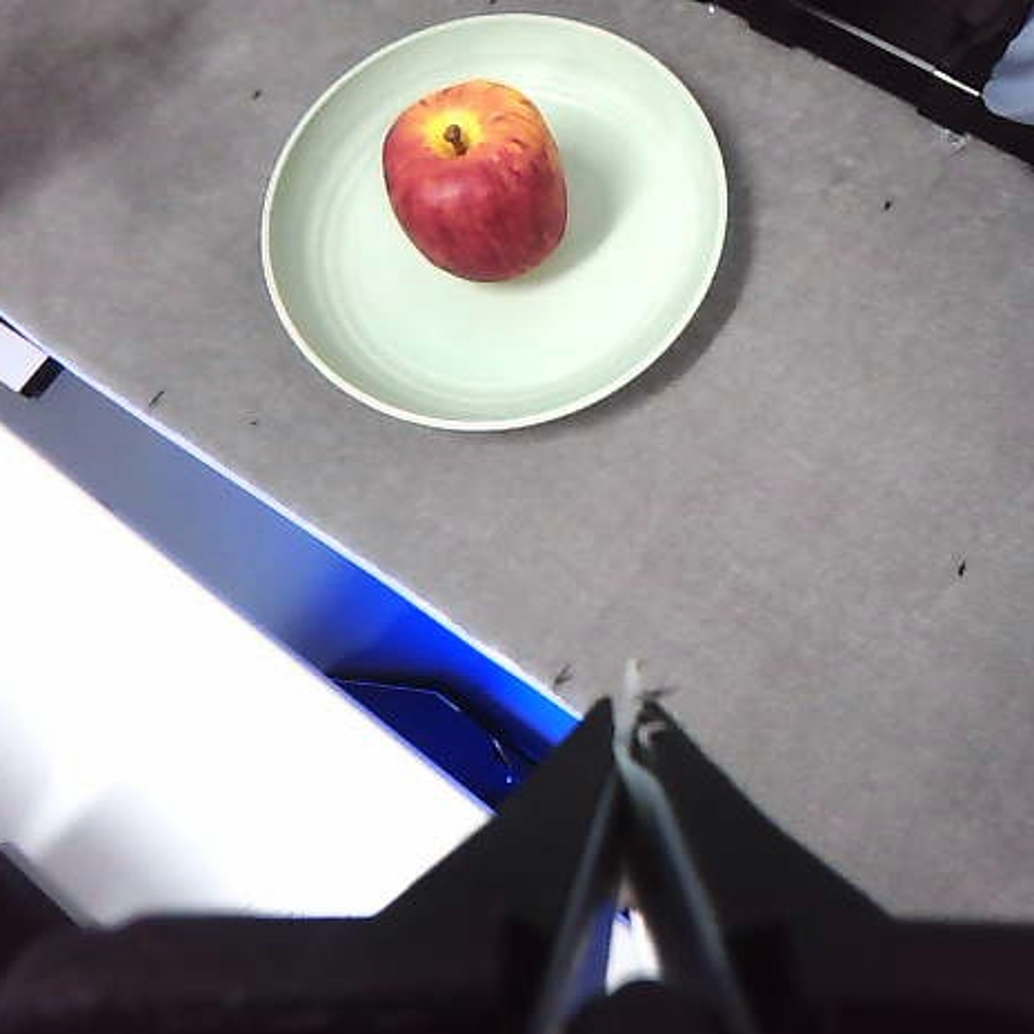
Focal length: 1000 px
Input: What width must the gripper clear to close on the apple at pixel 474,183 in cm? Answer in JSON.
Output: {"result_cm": 6.7}
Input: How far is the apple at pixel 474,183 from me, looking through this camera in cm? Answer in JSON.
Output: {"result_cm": 37.8}
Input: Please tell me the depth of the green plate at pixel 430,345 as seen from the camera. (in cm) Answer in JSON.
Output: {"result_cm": 43.0}
